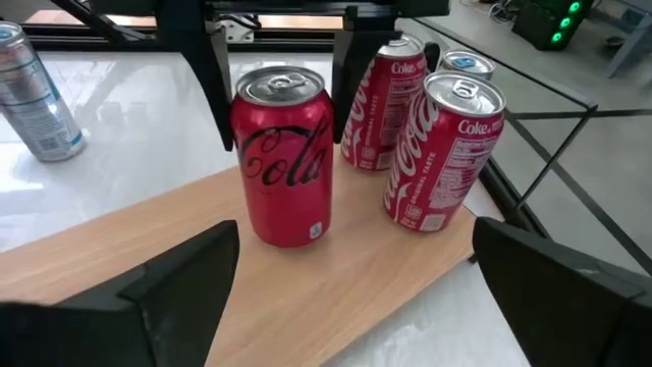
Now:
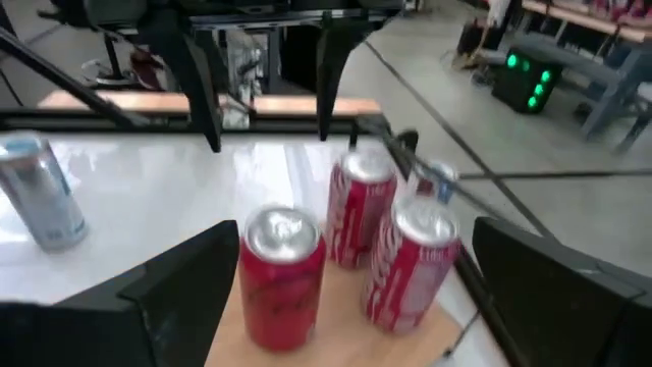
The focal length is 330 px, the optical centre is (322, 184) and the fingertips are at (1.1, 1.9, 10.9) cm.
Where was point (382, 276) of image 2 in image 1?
[410, 165]
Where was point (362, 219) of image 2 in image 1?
[385, 110]
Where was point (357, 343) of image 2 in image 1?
[378, 241]
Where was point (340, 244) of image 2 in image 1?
[359, 142]
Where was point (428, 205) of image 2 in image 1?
[467, 80]
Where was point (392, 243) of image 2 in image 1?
[426, 120]
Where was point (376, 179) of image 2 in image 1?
[404, 57]
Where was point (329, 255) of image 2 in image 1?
[346, 155]
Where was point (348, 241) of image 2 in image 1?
[369, 138]
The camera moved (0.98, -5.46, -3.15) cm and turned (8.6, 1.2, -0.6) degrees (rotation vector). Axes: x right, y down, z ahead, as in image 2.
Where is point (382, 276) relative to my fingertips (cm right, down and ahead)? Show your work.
Same point in image 1: (410, 165)
Lens distortion: small
With the camera's turn undone = (410, 165) rotated by (-8.6, -1.2, 0.6) degrees = (403, 215)
Shift in y = 215 - 276 = -61 px
Pixels from centre = 215 - 184 = 31 px
Depth = (focal length * move down - pixels from centre * move ahead) / shift = (330 * (-5.46) - 31 * (-3.15)) / (-61) = (-1801.8 - (-97.65)) / (-61) = -1704.15 / (-61) = 27.9 cm
Right of the camera = (x - centre x) * depth / focal length = (382 - 322) * 27.9 / 330 = 5.1 cm
Down from the camera = (y - centre y) * depth / focal length = (276 - 184) * 27.9 / 330 = 7.8 cm
Offset = (right, down, depth) - fingertips = (5.1, 7.8, 27.9) - (1.1, 1.9, 10.9) = (4.0, 5.9, 17.0) cm
Would the fingertips close on that exact spot? no
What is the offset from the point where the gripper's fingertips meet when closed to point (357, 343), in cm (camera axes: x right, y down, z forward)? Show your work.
Same point in image 1: (378, 241)
Lens distortion: small
With the camera's turn undone = (378, 241) rotated by (-8.6, -1.2, 0.6) degrees = (372, 294)
Shift in y = 294 - 343 = -49 px
Pixels from centre = 294 - 184 = 110 px
Depth = (focal length * move down - pixels from centre * move ahead) / shift = (330 * (-5.46) - 110 * (-3.15)) / (-49) = (-1801.8 - (-346.5)) / (-49) = -1455.3 / (-49) = 29.7 cm
Right of the camera = (x - centre x) * depth / focal length = (357 - 322) * 29.7 / 330 = 3.1 cm
Down from the camera = (y - centre y) * depth / focal length = (343 - 184) * 29.7 / 330 = 14.3 cm
Offset = (right, down, depth) - fingertips = (3.1, 14.3, 29.7) - (1.1, 1.9, 10.9) = (2.0, 12.4, 18.8) cm
Would the fingertips close on that exact spot? no
